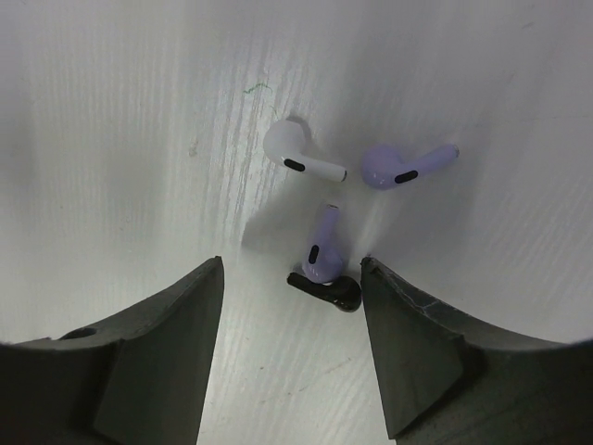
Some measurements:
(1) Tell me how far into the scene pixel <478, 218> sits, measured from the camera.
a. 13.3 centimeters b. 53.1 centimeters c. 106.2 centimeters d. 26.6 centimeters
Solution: a. 13.3 centimeters
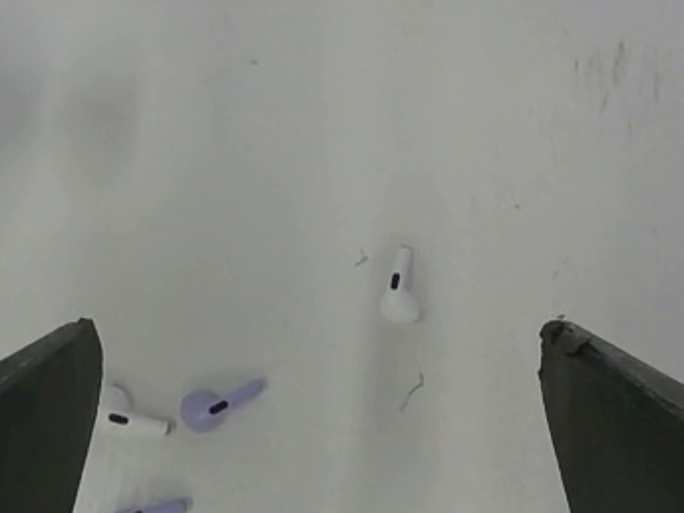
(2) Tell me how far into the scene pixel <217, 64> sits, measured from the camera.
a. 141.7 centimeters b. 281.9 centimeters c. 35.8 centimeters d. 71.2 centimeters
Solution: c. 35.8 centimeters
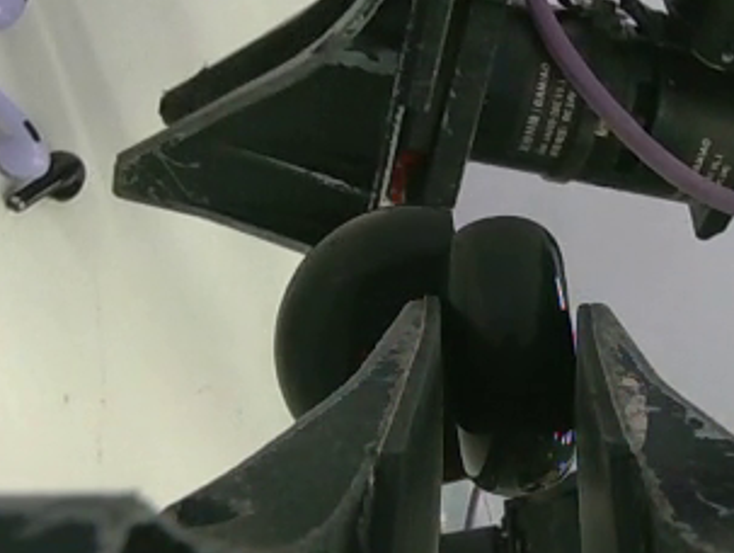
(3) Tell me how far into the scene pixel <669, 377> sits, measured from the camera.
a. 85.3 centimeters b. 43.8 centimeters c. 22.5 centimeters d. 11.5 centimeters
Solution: a. 85.3 centimeters
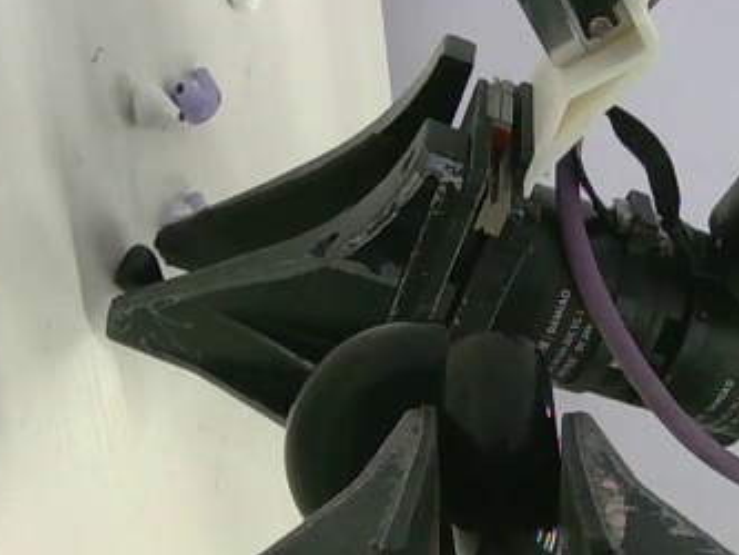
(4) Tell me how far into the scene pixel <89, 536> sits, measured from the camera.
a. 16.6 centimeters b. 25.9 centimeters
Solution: b. 25.9 centimeters
